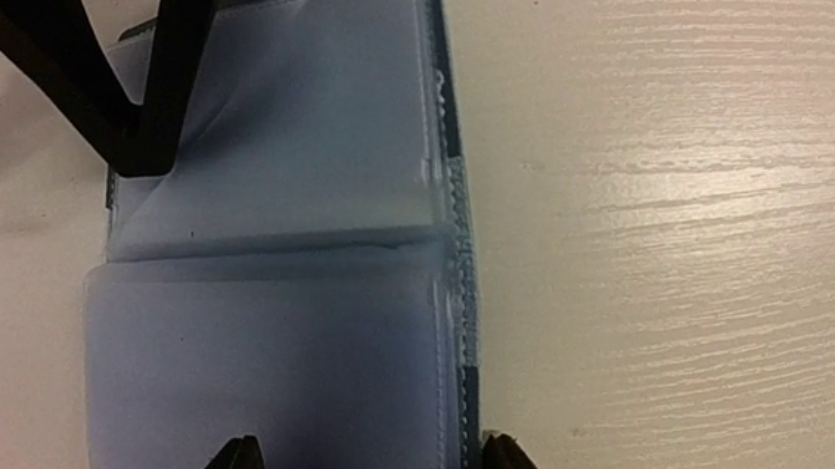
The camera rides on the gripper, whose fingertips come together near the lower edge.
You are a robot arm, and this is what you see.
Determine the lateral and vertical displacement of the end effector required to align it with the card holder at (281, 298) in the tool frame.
Left 0.7 inches, then up 1.0 inches.

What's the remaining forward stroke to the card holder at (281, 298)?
0.9 inches.

